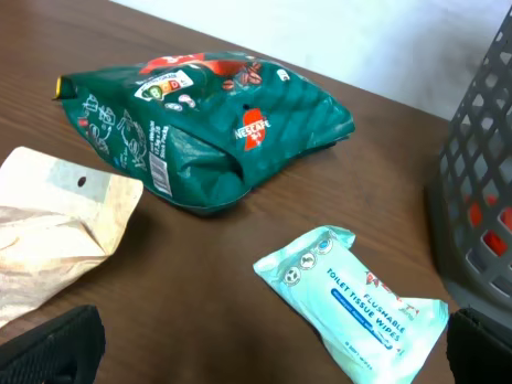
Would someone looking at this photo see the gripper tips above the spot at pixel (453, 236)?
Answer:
No
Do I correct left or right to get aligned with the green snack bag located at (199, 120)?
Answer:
Left
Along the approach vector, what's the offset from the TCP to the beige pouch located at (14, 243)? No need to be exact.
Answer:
About 9cm
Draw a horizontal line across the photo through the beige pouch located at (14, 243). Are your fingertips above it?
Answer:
No
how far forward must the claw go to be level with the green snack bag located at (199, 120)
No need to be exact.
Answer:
About 20cm
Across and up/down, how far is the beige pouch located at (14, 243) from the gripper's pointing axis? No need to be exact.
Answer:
14cm left; 3cm down
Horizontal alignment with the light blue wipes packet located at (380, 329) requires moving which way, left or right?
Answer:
Right
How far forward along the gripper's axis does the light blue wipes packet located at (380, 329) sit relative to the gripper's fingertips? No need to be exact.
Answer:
About 9cm
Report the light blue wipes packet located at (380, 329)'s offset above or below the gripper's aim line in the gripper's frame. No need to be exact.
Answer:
10cm down
